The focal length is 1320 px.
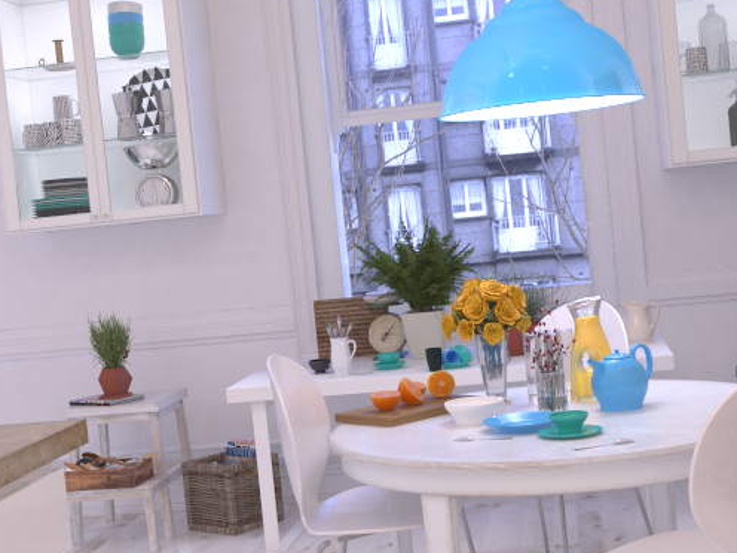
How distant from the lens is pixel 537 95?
11.0 feet

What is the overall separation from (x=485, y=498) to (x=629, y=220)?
4.11 feet

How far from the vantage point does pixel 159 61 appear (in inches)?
203

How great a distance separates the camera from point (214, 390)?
5.61m

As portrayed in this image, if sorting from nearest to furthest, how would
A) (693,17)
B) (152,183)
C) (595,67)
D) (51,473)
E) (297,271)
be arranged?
(51,473)
(595,67)
(693,17)
(152,183)
(297,271)

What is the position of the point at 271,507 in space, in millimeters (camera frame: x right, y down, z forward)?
(-340, 806, 4593)

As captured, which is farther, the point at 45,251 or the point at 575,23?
the point at 45,251

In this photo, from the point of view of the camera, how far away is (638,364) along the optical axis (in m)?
3.25

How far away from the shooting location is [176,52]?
5142mm

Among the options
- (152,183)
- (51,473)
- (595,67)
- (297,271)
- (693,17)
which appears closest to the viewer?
(51,473)

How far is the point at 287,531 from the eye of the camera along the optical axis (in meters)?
5.03

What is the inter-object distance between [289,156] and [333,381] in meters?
1.34

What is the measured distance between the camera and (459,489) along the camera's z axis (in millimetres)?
2822

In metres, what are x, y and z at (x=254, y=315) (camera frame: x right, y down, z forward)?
(-0.48, 0.17, 5.56)

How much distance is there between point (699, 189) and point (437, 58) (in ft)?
3.94

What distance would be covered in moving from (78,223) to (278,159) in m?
0.87

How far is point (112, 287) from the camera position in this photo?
5.65 m

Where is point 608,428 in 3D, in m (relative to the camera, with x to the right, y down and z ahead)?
(0.55, 0.35, 3.02)

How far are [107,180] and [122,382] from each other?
0.80 metres

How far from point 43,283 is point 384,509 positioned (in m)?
2.84

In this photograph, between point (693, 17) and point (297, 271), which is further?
point (297, 271)

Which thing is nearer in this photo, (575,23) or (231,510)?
(575,23)

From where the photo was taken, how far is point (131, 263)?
18.5 ft
